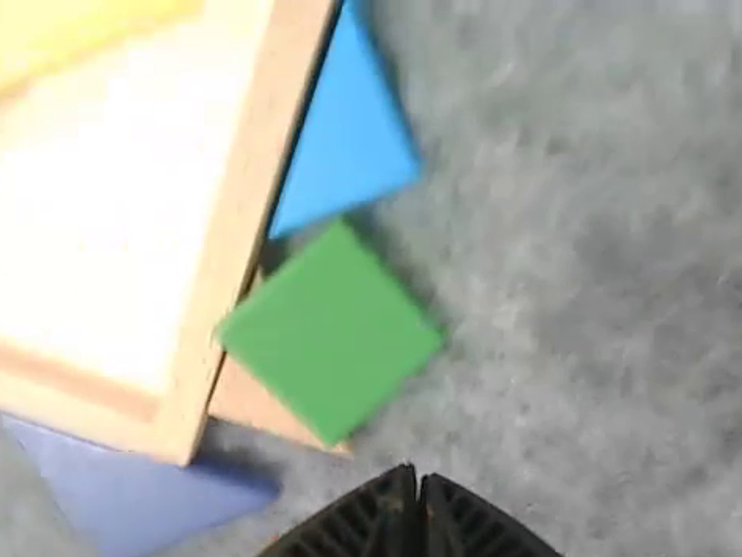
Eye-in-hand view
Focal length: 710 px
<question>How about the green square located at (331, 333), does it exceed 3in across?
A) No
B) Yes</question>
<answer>A</answer>
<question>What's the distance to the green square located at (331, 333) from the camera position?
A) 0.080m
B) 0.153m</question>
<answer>B</answer>
